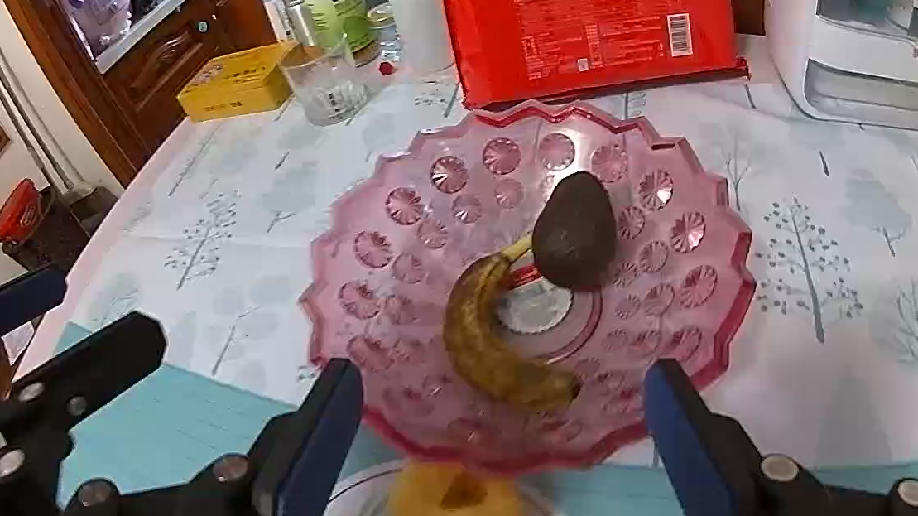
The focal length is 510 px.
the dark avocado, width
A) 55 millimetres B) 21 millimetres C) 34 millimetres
A
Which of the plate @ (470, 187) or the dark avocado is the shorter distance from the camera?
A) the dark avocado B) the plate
A
